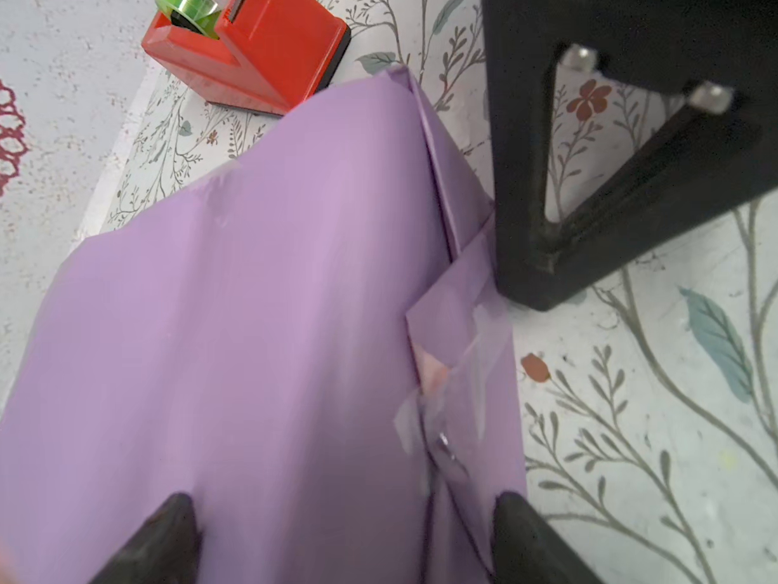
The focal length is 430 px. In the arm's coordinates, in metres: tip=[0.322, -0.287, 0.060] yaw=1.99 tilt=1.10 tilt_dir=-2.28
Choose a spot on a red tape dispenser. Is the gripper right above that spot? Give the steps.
Red tape dispenser: at (256, 53)
Where the gripper would land: (346, 519)
Gap right in the picture ≈ -0.067 m
Gap up in the picture ≈ 0.207 m
Picture right, in the arm's axes = (cos(yaw), sin(yaw)) = (cos(1.99), sin(1.99)) = (-0.407, 0.913)
Picture up, in the arm's axes = (-sin(yaw), cos(yaw)) = (-0.913, -0.407)
Move = gap right × picture right + gap up × picture up = -0.067 × (-0.407, 0.913) + 0.207 × (-0.913, -0.407) = (-0.162, -0.145) m
New position = tip + move = (0.322, -0.287) + (-0.162, -0.145) = (0.160, -0.432) m
Length of the move = √((-0.162)² + (-0.145)²) = 0.217 m
Lined up (within 0.02 m)? 0.217 ≥ 0.02, so no
